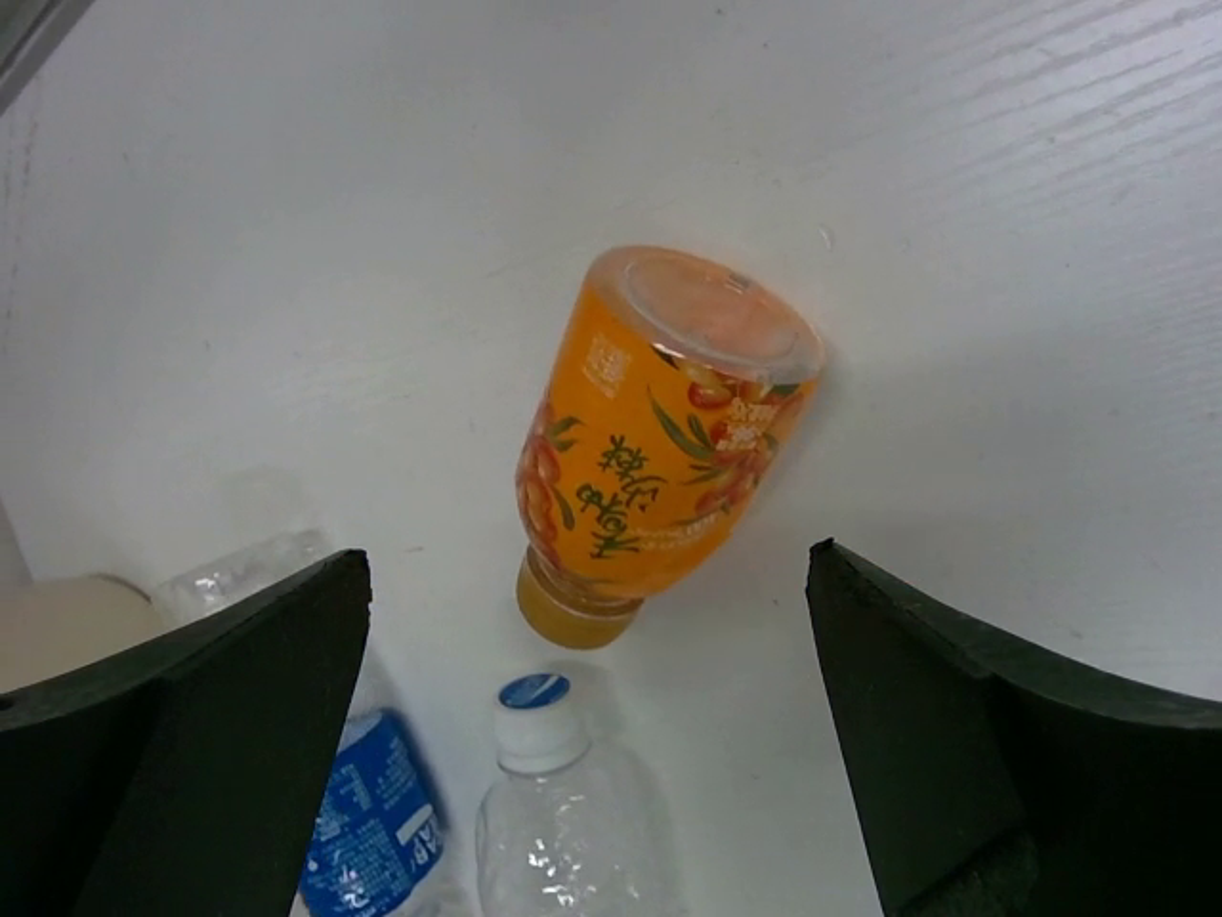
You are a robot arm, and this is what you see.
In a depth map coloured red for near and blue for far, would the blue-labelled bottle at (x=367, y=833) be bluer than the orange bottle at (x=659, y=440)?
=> yes
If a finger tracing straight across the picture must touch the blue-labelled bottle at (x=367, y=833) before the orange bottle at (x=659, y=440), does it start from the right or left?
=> left
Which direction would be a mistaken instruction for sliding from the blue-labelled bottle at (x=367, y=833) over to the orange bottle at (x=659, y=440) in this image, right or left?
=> left
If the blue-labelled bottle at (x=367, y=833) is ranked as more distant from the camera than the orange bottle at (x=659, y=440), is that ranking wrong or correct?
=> correct
